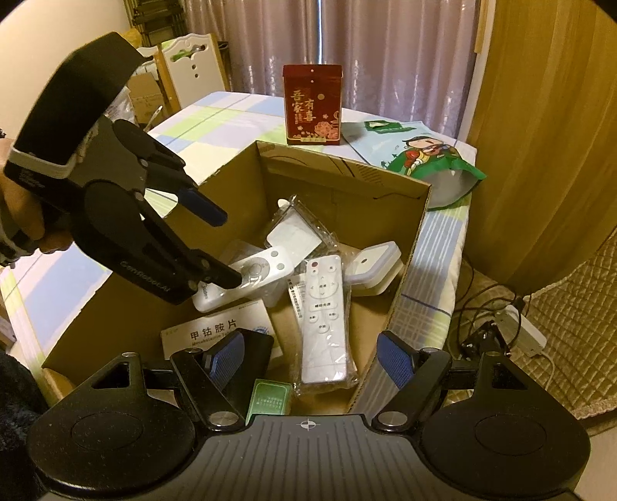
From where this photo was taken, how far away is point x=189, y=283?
16.0 cm
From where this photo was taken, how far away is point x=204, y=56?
110.2 cm
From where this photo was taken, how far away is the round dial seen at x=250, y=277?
29.8 cm
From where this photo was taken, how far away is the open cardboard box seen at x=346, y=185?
30.6 cm
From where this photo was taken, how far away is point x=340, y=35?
115.7 cm
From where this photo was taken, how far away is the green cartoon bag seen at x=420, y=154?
39.9 cm
